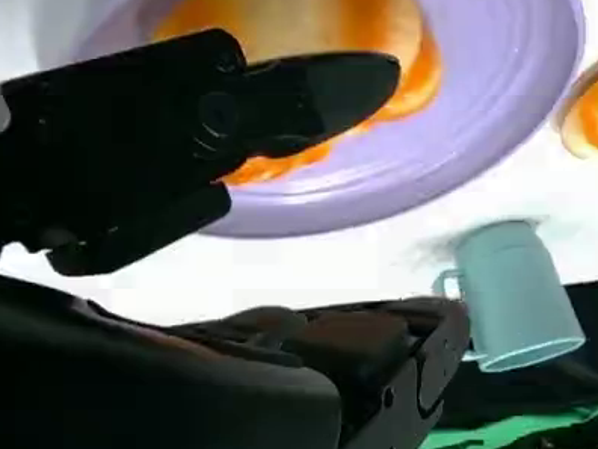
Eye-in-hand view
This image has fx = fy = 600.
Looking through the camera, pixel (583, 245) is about 0.51 meters away.
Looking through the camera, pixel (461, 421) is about 0.85 meters away.
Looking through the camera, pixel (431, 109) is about 0.27 meters away.
